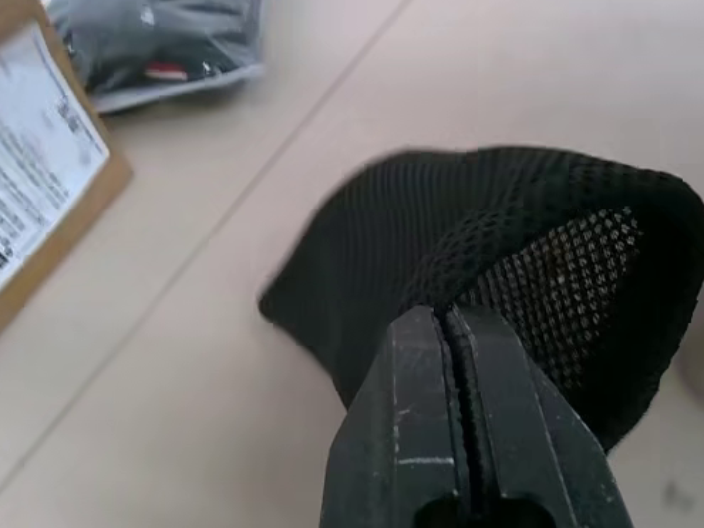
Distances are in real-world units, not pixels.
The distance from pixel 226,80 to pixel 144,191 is 0.071 meters.
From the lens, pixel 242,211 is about 0.262 meters away.
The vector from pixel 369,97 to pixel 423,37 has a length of 0.060 meters.
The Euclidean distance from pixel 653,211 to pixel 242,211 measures 0.186 meters.
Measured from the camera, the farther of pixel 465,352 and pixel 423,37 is pixel 423,37.
